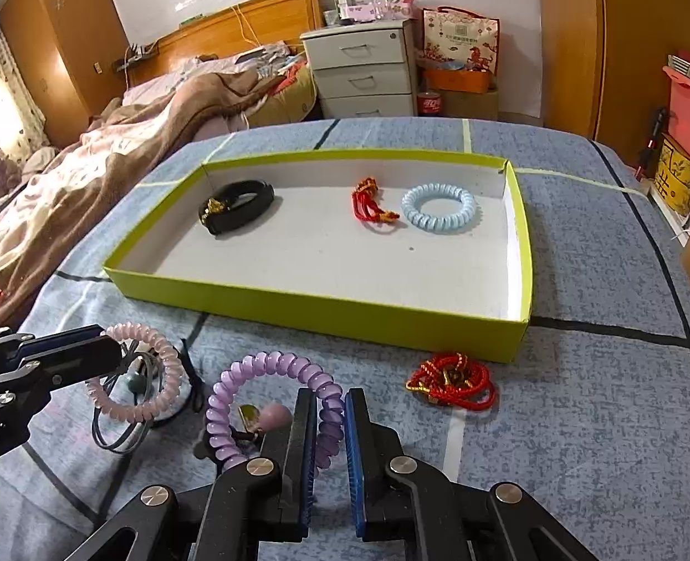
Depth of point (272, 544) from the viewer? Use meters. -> 0.104 meters
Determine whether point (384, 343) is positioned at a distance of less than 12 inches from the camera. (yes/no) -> Yes
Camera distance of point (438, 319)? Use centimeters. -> 13.6 centimeters
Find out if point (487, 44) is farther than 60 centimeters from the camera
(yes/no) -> Yes
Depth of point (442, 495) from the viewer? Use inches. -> 2.4 inches
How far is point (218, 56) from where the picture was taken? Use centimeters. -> 153.7 centimeters
